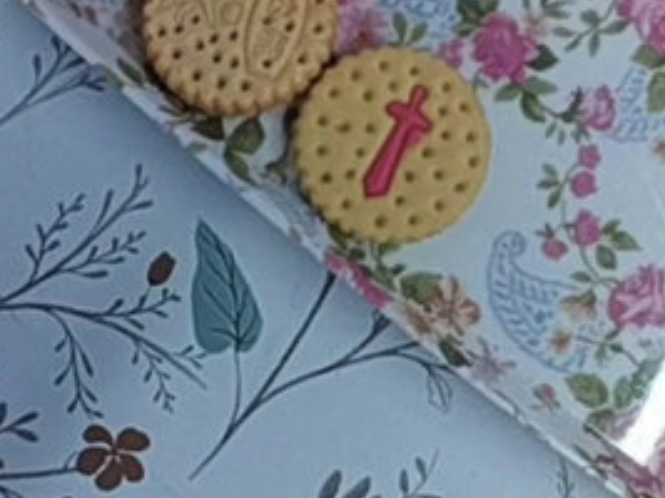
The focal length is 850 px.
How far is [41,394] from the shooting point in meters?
0.206

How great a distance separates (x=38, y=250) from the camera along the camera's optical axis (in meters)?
0.207

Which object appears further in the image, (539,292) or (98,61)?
(539,292)

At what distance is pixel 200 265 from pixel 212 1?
0.211 ft

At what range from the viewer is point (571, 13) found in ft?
0.698

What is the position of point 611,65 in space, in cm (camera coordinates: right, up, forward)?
(7.4, 4.8, 21.3)

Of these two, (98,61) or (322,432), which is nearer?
(98,61)

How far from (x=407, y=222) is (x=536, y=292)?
39 millimetres

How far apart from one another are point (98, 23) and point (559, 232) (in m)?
0.128

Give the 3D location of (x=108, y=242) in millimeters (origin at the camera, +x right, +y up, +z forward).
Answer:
(-56, 1, 208)

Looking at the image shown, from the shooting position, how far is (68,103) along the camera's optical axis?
20.8cm

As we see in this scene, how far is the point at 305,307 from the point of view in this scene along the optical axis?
21.1 centimetres

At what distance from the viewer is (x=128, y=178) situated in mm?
208

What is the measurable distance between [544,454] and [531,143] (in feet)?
0.268

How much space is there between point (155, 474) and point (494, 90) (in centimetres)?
13.0

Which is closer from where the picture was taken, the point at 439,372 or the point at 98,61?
the point at 98,61

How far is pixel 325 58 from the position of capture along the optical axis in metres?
0.201

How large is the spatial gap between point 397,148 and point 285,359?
0.194 feet

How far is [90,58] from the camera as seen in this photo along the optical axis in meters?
0.190

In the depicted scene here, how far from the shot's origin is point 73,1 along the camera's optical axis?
201 mm

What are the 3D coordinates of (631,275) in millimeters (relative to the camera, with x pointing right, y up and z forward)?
(78, -8, 214)
